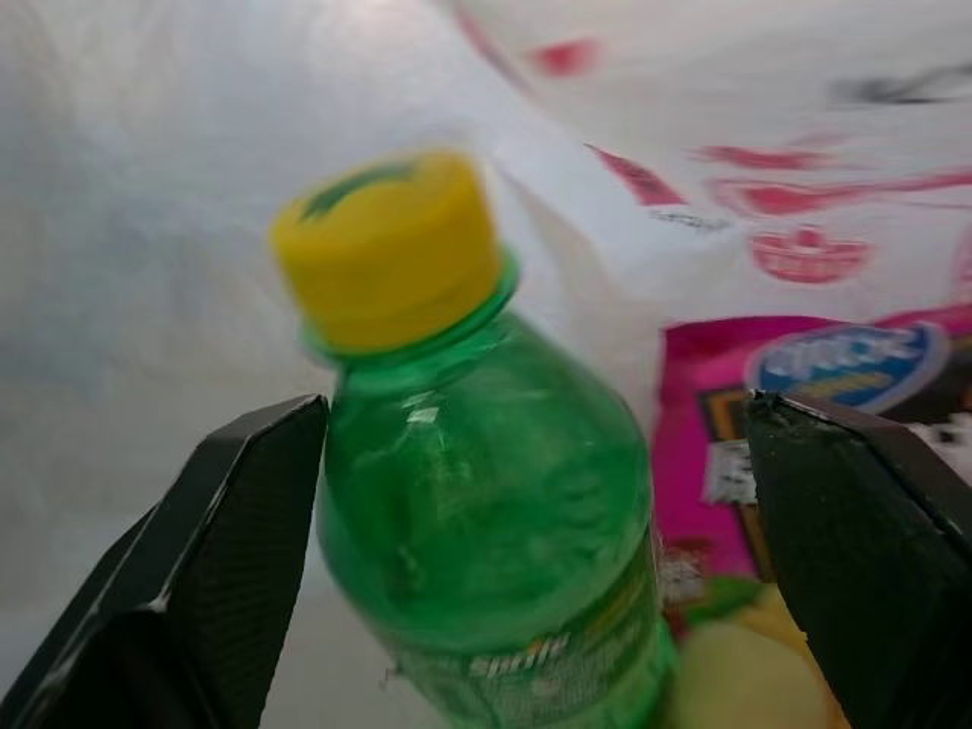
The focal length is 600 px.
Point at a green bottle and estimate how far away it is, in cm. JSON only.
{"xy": [486, 501], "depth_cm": 9.0}
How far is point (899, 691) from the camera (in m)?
0.065
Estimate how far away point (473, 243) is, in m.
0.081
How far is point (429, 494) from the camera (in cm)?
9.0
